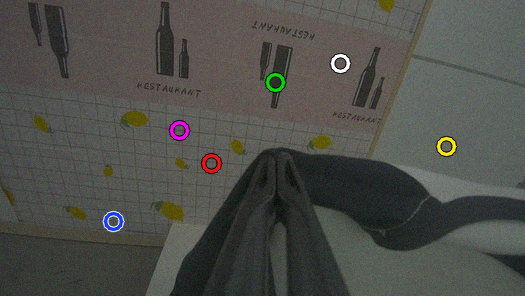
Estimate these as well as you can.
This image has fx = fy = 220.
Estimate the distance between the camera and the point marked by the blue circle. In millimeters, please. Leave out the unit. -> 841
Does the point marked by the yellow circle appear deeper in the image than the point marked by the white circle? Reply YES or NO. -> YES.
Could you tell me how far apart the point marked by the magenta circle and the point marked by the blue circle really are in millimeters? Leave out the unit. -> 475
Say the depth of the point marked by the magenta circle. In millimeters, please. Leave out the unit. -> 699
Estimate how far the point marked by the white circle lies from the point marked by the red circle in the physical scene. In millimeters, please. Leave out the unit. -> 523
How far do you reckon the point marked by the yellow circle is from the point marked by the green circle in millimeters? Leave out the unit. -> 739
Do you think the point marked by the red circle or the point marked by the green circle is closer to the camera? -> point marked by the green circle
